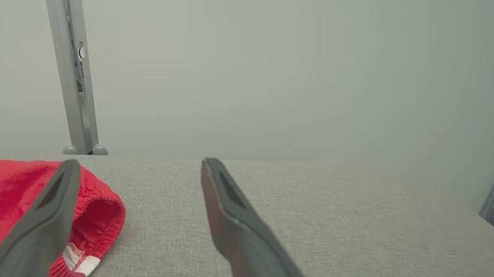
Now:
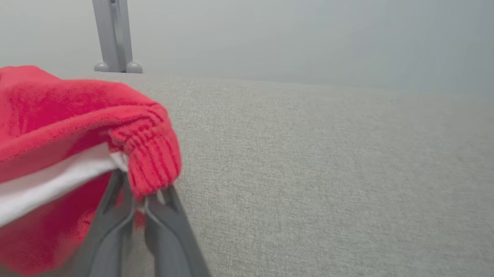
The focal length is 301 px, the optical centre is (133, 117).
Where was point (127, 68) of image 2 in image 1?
[93, 150]
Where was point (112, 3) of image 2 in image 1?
[80, 93]
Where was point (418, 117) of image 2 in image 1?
[326, 183]
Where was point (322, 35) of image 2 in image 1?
[257, 118]
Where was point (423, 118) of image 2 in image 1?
[330, 183]
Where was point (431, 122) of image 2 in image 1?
[336, 185]
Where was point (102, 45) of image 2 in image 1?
[71, 129]
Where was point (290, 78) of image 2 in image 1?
[237, 155]
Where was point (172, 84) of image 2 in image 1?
[132, 163]
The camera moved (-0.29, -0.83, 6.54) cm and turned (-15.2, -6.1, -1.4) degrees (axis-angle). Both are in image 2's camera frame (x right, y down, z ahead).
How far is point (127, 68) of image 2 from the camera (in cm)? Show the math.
Same point in image 1: (93, 150)
Lens distortion: small
Without the rotation = (93, 150) rotated by (15.2, 6.1, 1.4) degrees = (125, 69)
Parallax in x = 125 - 127 = -2 px, too small to triangulate
Depth by eye ~ 71.2 cm
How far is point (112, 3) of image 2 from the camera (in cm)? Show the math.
Same point in image 1: (80, 93)
Lens distortion: small
Without the rotation = (80, 93) rotated by (15.2, 6.1, 1.4) degrees = (112, 9)
Parallax in y = 9 - 3 = 6 px, too small to triangulate
Depth by eye ~ 63.0 cm
